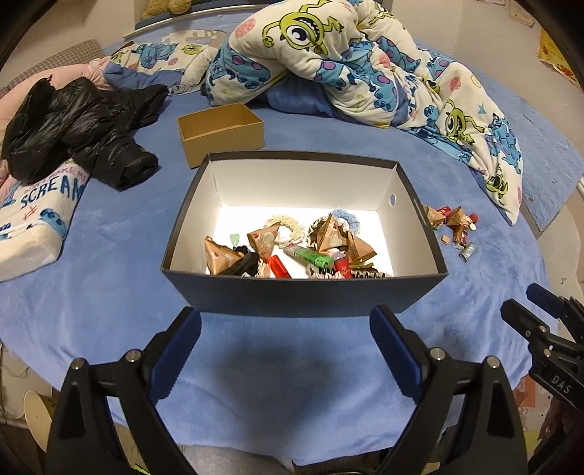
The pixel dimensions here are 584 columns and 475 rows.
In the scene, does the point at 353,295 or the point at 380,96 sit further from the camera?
the point at 380,96

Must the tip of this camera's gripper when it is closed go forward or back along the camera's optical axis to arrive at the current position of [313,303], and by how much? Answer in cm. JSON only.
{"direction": "forward", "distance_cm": 11.2}

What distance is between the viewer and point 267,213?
395mm

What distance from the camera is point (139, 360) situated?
0.062m

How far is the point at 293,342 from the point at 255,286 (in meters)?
0.117

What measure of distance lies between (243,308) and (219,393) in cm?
11.8

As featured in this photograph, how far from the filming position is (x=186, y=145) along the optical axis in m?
0.429

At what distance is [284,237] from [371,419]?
0.300m

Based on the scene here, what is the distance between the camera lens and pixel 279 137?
573 millimetres

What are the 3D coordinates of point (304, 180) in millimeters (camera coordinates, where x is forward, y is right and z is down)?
(354, 30, -104)

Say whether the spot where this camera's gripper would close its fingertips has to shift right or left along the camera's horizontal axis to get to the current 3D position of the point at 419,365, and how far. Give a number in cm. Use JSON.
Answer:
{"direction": "right", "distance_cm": 4.8}

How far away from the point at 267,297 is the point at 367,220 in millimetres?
255

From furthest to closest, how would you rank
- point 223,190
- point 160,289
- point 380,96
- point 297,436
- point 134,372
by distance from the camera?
point 380,96 > point 223,190 > point 160,289 > point 297,436 > point 134,372

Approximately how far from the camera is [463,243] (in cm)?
36.6

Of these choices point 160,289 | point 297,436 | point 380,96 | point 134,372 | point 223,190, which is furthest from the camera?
point 380,96

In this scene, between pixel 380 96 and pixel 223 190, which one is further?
pixel 380 96

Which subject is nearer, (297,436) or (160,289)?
(297,436)

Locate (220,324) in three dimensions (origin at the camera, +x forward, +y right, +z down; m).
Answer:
(0.281, -0.089, 0.108)

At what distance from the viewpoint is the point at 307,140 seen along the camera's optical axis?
0.565m

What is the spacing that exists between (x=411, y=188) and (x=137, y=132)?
2.861 ft

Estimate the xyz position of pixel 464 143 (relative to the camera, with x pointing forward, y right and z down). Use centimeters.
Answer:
(57.1, 66.1, -37.5)

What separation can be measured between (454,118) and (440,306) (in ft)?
2.456

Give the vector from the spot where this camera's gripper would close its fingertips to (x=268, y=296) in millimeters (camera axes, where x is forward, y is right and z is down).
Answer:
(96, -18, 18)

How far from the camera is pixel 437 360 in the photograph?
6.1 cm

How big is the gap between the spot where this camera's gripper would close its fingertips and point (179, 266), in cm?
16.1

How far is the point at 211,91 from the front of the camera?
635 millimetres

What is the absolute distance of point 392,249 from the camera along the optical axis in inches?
13.49
